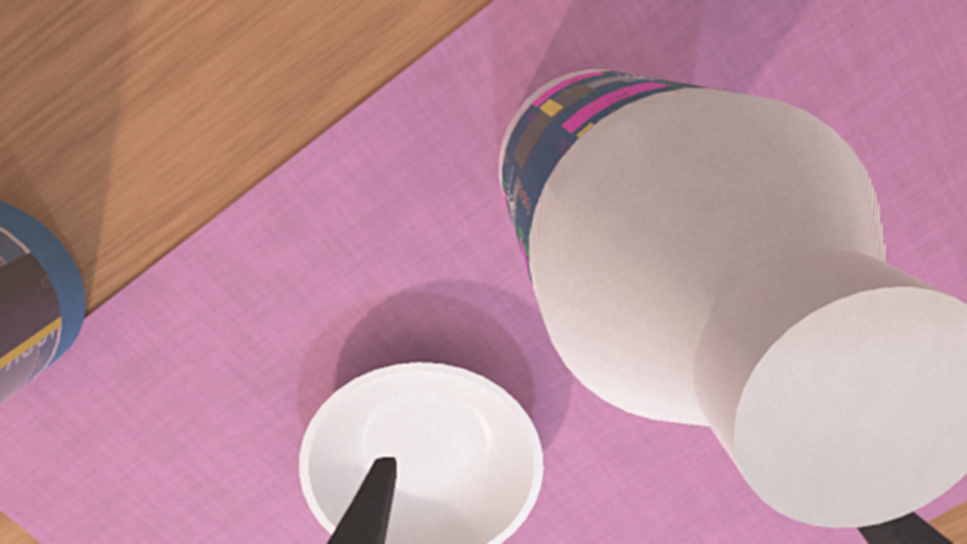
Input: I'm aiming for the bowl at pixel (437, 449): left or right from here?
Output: For the bowl, it's left.
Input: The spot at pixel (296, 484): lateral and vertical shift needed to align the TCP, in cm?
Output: 9.7 cm to the left and 8.6 cm down should do it.
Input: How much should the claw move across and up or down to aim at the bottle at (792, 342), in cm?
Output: About 0.8 cm to the right and 4.9 cm up.
